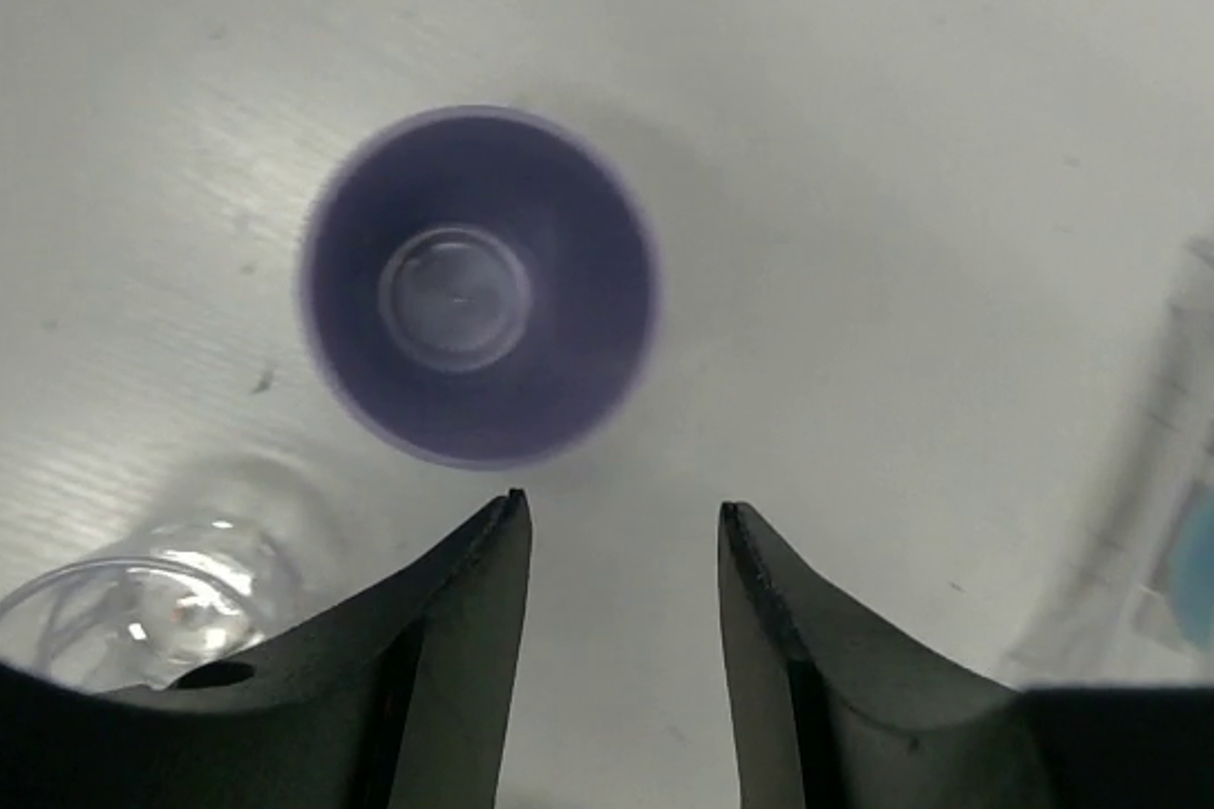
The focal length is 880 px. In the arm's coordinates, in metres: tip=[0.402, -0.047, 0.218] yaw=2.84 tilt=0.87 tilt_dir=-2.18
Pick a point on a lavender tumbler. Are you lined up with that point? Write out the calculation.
Lavender tumbler: pixel (477, 264)
Spot straight below the gripper: (537, 466)
Error right in the image ≈ 0.003 m
Error up in the image ≈ 0.063 m
Image right, in the arm's axes = (cos(yaw), sin(yaw)) = (cos(2.84), sin(2.84)) = (-0.955, 0.297)
Image up, in the arm's axes = (-sin(yaw), cos(yaw)) = (-0.297, -0.955)
Move = error right × image right + error up × image up = 0.003 × (-0.955, 0.297) + 0.063 × (-0.297, -0.955) = (-0.022, -0.059) m
Target = tip + move = (0.402, -0.047) + (-0.022, -0.059) = (0.380, -0.106) m
Distance to move = √((-0.022)² + (-0.059)²) = 0.063 m
Lined up (within 0.02 m)? 0.063 ≥ 0.02, so no
